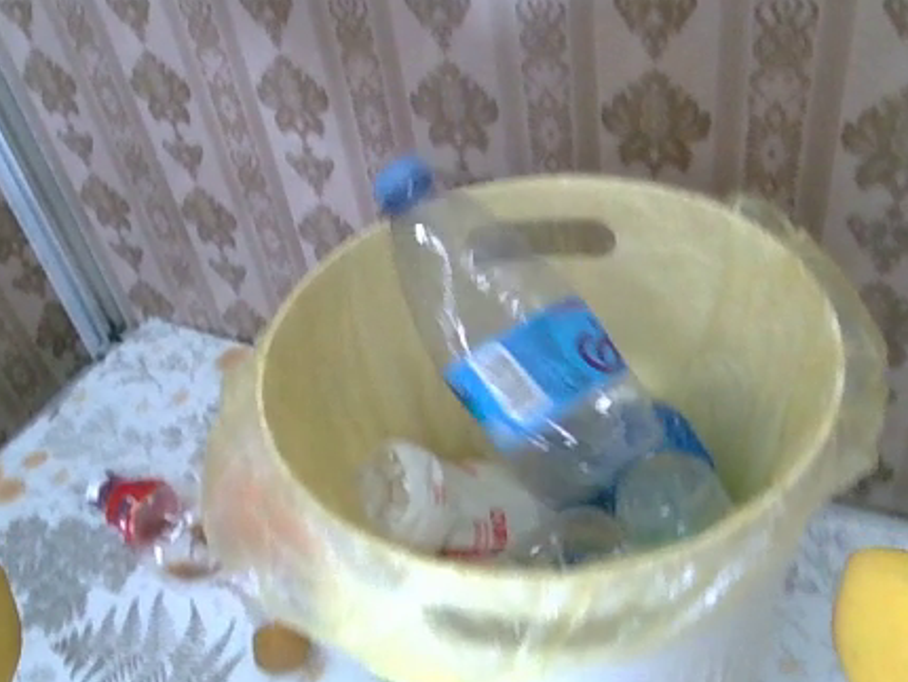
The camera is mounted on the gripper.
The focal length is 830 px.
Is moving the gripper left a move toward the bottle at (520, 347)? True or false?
false

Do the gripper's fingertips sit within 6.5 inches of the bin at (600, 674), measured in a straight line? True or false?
false

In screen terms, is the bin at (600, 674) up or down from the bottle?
down

